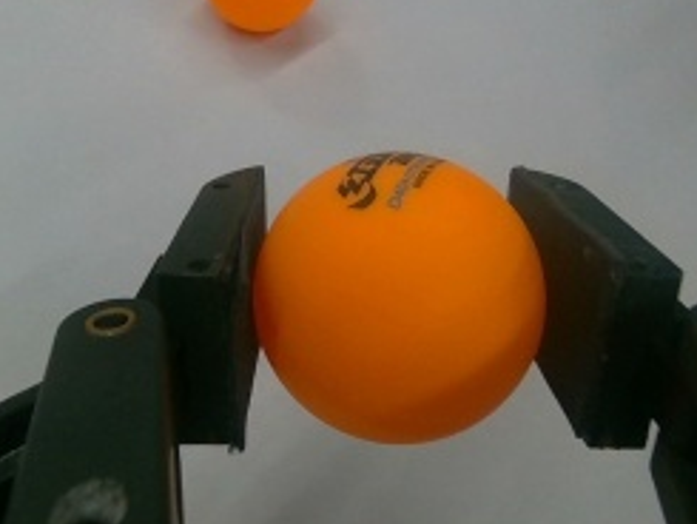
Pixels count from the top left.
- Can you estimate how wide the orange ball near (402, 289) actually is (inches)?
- 1.6 in
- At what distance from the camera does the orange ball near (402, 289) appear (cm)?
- 7.8 cm
